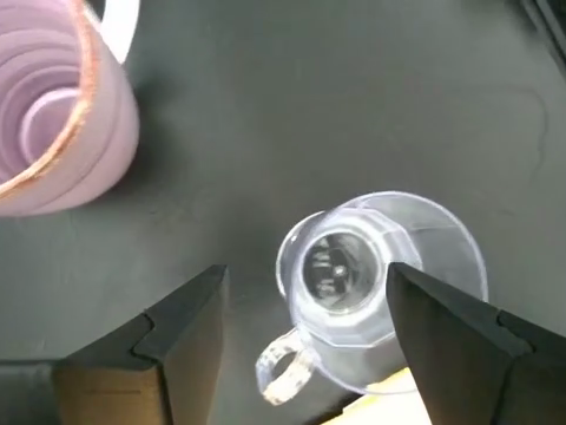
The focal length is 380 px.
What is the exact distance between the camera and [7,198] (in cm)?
10.8

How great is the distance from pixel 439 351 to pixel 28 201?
12.4 cm

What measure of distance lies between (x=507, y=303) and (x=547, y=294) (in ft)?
0.088

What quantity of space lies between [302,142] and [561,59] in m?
0.177

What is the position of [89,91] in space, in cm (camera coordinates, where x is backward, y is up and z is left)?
(-11.2, 3.6, 5.8)

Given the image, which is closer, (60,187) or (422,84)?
(60,187)

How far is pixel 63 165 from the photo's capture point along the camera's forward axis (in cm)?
11.4

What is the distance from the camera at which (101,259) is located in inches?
8.03

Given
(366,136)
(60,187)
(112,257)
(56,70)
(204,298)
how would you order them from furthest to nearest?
(366,136), (112,257), (56,70), (60,187), (204,298)

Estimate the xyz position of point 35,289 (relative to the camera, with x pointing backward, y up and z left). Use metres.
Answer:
(-0.198, -0.041, 0.132)

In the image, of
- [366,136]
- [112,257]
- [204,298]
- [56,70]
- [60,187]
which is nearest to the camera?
[204,298]

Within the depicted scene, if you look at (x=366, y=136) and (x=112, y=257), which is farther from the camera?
(x=366, y=136)

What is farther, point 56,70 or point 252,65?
point 252,65

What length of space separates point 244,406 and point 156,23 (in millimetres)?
221

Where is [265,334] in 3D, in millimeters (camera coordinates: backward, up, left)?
(-212, -68, 10)

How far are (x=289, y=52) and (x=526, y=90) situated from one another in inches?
5.87

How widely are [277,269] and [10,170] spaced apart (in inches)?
5.66

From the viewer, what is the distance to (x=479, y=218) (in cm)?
23.0

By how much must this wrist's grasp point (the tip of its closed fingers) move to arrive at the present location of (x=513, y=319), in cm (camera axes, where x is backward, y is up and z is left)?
(3.8, 0.0, -3.5)

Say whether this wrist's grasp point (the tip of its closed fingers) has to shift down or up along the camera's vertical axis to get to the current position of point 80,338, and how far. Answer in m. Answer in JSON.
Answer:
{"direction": "down", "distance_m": 0.047}

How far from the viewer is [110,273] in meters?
0.204

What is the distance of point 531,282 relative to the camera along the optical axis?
0.758ft

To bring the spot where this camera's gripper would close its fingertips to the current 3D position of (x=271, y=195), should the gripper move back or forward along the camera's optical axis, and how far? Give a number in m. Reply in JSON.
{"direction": "forward", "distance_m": 0.107}

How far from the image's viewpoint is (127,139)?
0.517 feet

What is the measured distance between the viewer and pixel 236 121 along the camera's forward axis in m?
0.217

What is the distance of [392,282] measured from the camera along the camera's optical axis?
104 mm

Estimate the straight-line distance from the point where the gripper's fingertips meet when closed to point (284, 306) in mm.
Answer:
109
